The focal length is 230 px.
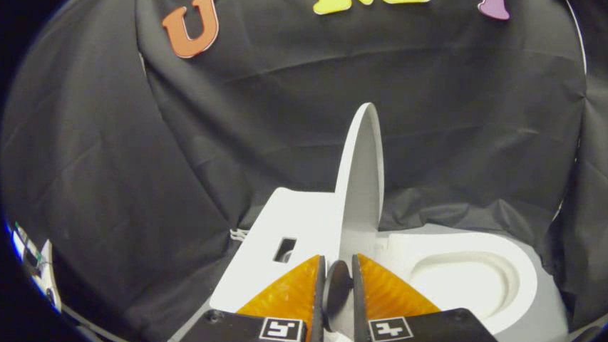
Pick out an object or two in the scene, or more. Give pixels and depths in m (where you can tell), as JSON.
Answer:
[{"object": "tank", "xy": [286, 242]}, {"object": "dark knob", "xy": [336, 288]}, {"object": "open bowl", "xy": [465, 281], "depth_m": 0.427}]

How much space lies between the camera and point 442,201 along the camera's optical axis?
103.7 cm

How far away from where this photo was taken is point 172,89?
3.403ft

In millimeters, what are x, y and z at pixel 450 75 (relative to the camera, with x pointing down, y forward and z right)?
(-404, 639, 518)

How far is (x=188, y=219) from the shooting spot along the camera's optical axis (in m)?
1.151

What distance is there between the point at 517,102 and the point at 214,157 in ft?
5.051

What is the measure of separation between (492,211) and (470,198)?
16.7 centimetres

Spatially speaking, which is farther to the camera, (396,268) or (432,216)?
(432,216)

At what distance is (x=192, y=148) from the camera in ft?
3.981

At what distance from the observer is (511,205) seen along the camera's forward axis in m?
0.797

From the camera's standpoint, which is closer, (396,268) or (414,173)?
(396,268)

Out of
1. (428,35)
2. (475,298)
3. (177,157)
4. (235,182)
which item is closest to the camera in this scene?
(475,298)

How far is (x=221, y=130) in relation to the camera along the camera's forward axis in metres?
1.154

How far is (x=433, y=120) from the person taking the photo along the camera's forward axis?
2.591ft

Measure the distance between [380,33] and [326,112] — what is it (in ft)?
1.440

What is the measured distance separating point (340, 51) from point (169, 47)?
91.2 cm

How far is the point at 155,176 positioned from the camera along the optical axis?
103.0 centimetres

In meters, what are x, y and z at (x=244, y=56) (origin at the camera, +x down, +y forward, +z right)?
(-0.557, 0.854, -0.278)
